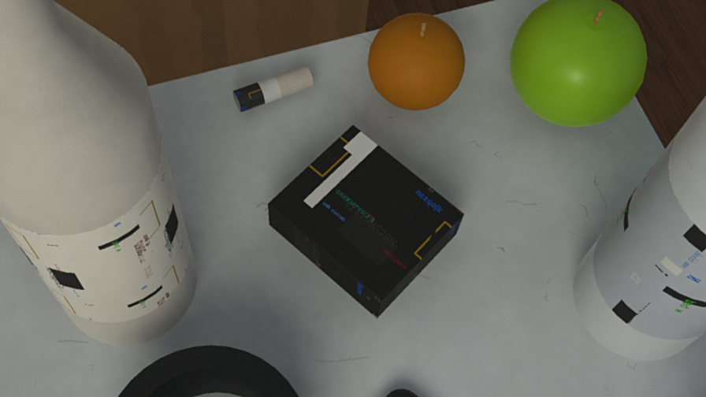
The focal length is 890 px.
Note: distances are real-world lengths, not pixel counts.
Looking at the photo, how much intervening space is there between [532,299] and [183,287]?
0.199 meters

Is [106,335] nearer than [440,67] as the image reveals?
Yes

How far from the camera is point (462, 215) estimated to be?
506mm

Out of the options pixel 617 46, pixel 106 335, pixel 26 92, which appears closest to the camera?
pixel 26 92

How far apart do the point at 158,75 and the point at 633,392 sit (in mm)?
827

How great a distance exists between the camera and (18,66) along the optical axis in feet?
0.954

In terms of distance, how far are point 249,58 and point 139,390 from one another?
0.816 m

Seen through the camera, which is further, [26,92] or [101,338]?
[101,338]

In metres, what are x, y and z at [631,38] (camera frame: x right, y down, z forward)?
(0.162, -0.093, 0.519)

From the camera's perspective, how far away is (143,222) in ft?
1.250

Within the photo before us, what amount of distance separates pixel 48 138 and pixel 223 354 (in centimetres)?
17.1

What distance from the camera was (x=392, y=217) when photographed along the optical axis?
50.2 centimetres

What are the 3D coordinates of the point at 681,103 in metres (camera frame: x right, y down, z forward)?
(0.502, -0.145, 1.358)

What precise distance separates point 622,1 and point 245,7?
0.668 metres

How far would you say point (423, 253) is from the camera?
1.620 feet

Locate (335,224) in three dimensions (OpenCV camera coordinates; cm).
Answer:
(-1.0, 1.4, 49.9)

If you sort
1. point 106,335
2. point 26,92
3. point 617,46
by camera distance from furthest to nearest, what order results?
point 617,46 > point 106,335 > point 26,92

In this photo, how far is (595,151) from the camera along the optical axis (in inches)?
22.23

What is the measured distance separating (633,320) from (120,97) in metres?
0.288

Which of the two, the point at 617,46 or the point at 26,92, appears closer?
the point at 26,92

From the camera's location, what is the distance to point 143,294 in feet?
1.431

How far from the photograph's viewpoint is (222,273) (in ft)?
1.686

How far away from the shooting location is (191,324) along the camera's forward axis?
0.499 m
